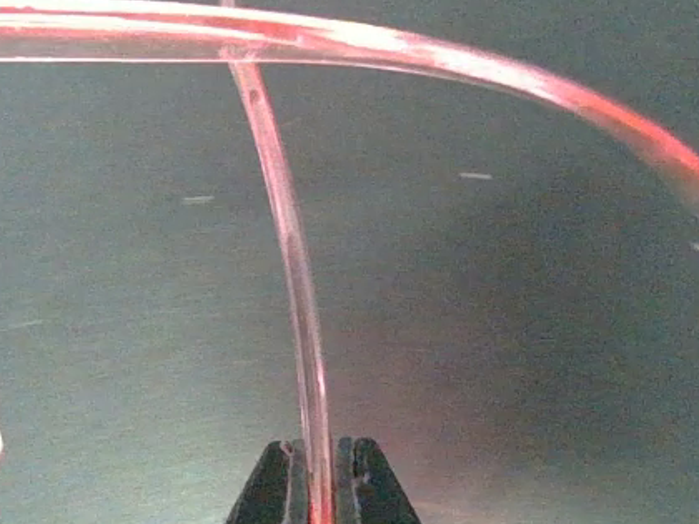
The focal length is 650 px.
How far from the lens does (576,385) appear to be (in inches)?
4.92

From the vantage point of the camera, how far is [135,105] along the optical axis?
0.156 m

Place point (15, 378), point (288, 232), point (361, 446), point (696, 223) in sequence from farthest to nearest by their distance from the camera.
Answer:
point (15, 378), point (288, 232), point (696, 223), point (361, 446)

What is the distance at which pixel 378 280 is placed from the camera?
13.7 centimetres

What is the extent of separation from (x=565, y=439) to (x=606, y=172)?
2.00 inches

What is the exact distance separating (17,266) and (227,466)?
77 mm

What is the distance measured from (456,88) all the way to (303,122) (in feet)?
0.110

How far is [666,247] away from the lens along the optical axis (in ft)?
0.398

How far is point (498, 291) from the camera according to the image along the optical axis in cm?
13.0

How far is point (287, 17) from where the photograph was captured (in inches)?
5.69

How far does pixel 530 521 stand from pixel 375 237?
6.3cm

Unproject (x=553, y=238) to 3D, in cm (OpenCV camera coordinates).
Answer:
(3.9, -0.5, 12.7)

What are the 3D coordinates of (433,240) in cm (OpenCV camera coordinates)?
(1.7, -0.4, 13.4)

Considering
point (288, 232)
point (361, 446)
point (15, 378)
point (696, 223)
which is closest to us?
point (361, 446)

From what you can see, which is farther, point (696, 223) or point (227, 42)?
point (227, 42)

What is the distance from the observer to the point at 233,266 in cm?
14.7

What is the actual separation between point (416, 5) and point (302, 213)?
1.96 inches

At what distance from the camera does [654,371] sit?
0.121 meters

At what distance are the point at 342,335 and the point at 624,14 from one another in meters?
0.083

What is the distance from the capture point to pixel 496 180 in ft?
0.427

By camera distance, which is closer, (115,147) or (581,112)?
(581,112)

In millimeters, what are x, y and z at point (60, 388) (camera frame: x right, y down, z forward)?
(-73, 32, 160)

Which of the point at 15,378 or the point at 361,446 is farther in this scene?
the point at 15,378
